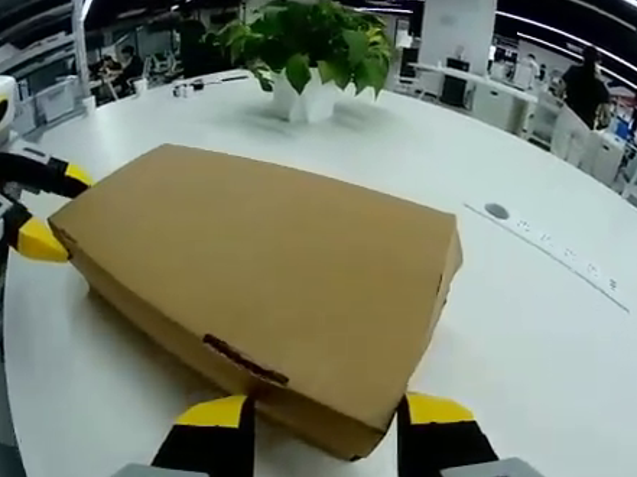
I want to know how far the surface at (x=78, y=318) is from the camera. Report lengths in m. About 0.216 meters from the camera.
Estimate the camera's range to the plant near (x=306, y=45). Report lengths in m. Approximately 0.496 meters.
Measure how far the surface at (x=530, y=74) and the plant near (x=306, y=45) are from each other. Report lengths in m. Estimated: 5.173 meters.
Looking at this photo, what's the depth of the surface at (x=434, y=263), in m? Estimated at 0.150 meters.
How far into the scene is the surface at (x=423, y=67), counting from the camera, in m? 3.043 meters or so.
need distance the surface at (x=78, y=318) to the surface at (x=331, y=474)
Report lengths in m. About 0.257 meters, straight-line.
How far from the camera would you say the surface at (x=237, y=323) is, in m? About 0.122 meters.
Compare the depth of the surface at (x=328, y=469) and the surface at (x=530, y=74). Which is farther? The surface at (x=530, y=74) is deeper.
